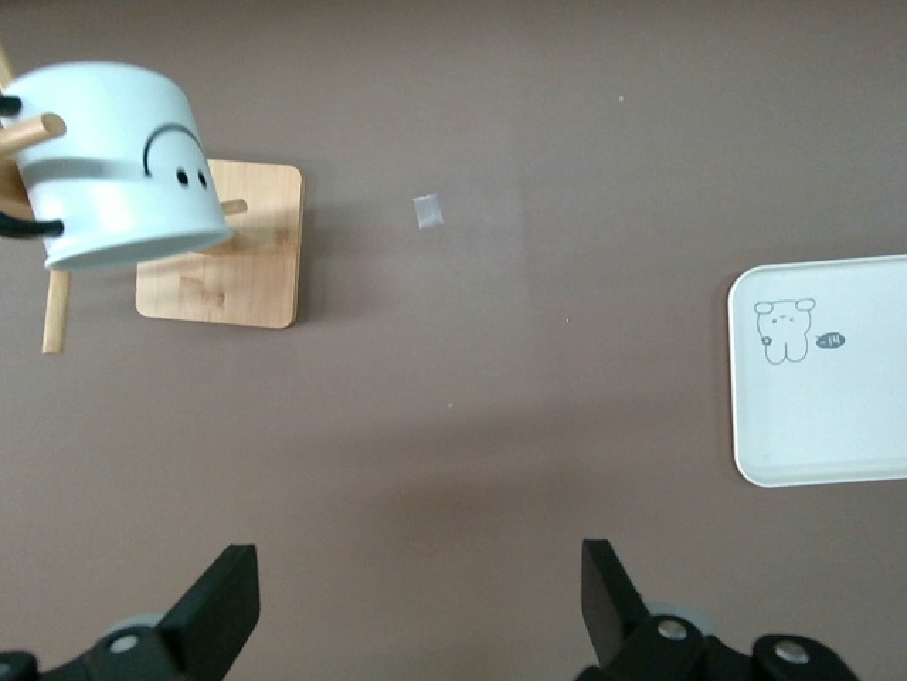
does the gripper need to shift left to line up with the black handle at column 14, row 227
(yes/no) Yes.
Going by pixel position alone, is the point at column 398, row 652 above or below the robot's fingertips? Below.
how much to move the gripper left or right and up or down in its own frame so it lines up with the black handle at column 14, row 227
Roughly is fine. Left 8 inches, up 4 inches.
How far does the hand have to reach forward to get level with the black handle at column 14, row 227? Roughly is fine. Roughly 4 inches.
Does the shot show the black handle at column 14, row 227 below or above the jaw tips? Above.
